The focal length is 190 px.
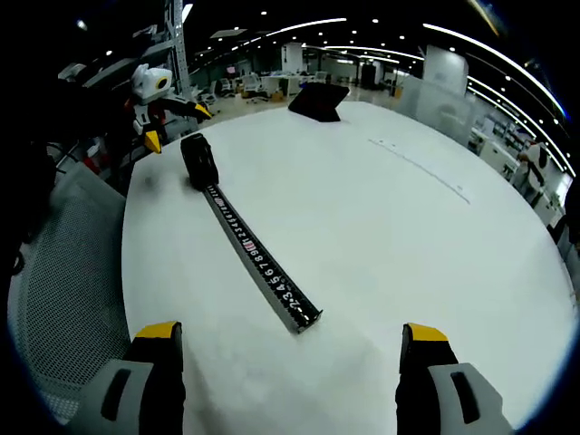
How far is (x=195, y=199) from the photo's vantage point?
27.6cm

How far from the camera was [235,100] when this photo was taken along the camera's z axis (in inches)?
152.28

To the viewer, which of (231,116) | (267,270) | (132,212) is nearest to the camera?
(267,270)

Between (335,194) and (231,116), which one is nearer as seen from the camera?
(335,194)

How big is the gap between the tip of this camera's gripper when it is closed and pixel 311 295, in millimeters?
47

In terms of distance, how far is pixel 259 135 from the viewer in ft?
1.456

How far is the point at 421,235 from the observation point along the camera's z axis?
0.210m

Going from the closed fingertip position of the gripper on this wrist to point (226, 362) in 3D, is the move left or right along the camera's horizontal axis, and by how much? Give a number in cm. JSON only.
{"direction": "left", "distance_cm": 6.0}

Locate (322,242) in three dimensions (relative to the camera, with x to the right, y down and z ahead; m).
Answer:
(0.033, 0.013, 0.210)

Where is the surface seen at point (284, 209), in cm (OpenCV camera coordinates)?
(-1.1, -2.6, 24.8)

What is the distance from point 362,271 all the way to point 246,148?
0.353 meters

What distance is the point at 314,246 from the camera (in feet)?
0.682

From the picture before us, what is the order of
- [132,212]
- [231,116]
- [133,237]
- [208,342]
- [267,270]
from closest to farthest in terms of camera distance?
[208,342] < [267,270] < [133,237] < [132,212] < [231,116]

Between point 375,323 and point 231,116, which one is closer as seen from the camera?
point 375,323

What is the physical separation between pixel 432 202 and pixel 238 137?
464mm

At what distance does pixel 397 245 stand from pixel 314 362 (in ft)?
0.516

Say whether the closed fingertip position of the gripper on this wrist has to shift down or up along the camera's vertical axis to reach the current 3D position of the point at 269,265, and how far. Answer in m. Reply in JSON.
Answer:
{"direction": "up", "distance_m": 0.027}

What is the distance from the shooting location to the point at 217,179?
11.92 inches

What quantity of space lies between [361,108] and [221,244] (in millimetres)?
801

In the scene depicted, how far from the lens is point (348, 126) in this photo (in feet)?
1.551

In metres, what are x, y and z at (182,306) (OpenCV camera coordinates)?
(-0.111, 0.077, 0.160)

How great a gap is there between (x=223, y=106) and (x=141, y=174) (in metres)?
4.398

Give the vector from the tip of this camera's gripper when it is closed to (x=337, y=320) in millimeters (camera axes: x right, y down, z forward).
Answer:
(36, 18, 27)

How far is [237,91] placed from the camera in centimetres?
392.5

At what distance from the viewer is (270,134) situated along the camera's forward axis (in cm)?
44.0

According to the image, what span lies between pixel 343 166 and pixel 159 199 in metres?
0.338

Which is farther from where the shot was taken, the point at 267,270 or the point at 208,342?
the point at 267,270
